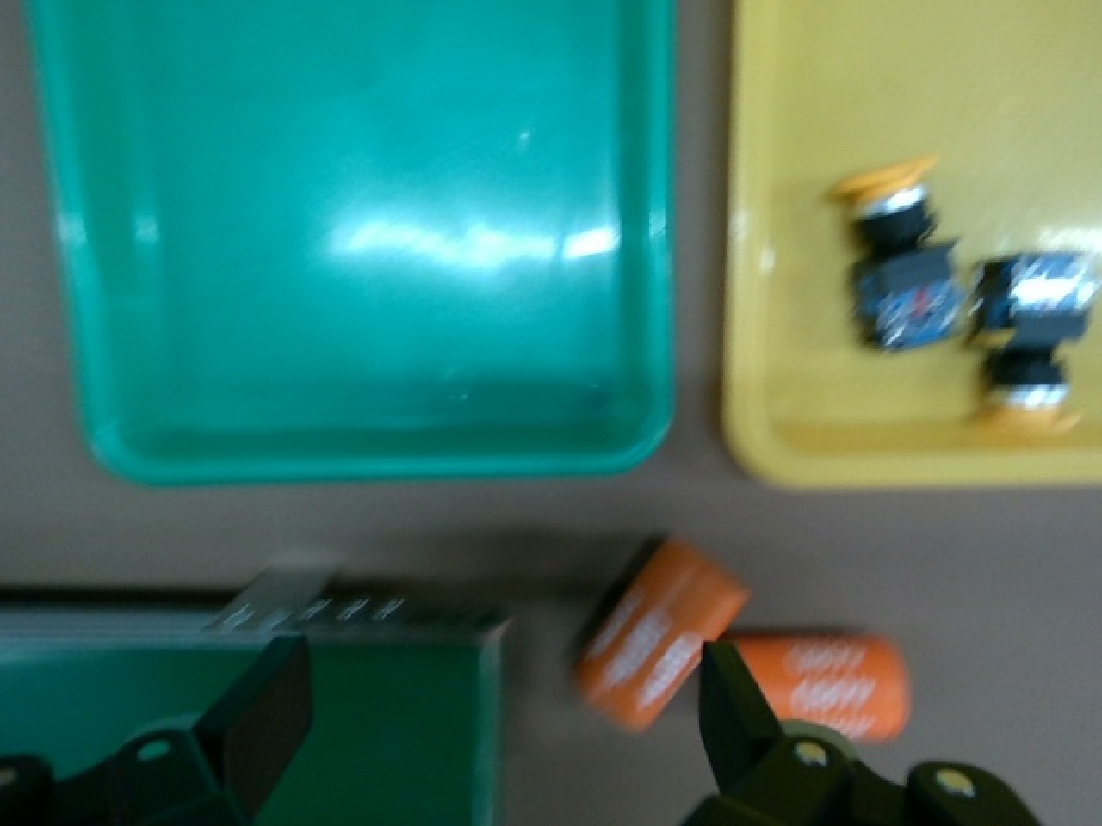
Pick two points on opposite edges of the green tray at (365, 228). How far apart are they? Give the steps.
Actual size ≈ 25.1 cm
Edge pixels: (59, 241), (668, 241)
Size in pixels = 668 − 59 = 609 px
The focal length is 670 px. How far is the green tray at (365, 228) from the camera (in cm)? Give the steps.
Distance = focal length × actual size / size in pixels = 670 × 25.1 / 609 = 27.6 cm
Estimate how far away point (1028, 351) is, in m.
0.301
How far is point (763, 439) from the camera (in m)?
0.296
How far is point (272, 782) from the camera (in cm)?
13.0
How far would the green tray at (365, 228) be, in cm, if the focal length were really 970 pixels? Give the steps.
Distance = focal length × actual size / size in pixels = 970 × 25.1 / 609 = 40.0 cm
